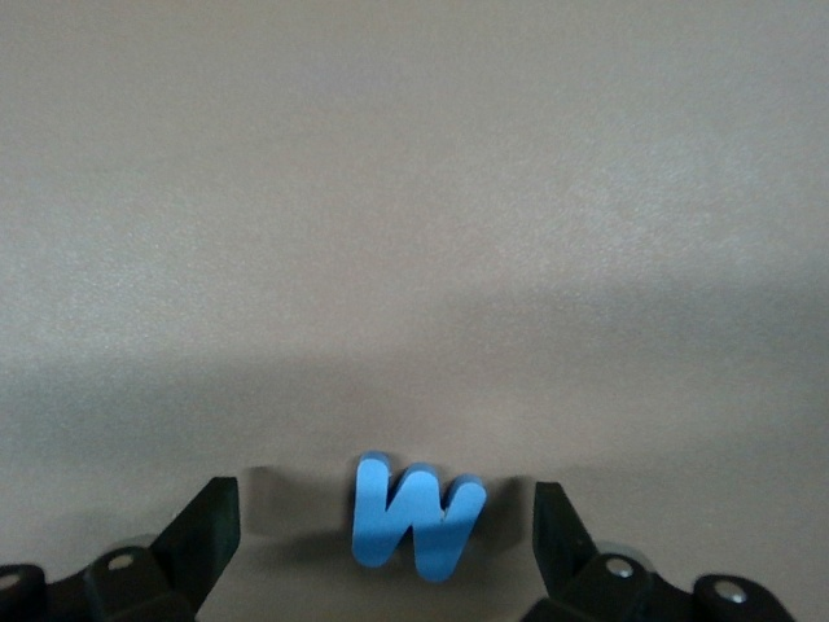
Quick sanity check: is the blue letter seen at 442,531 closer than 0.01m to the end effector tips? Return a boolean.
false

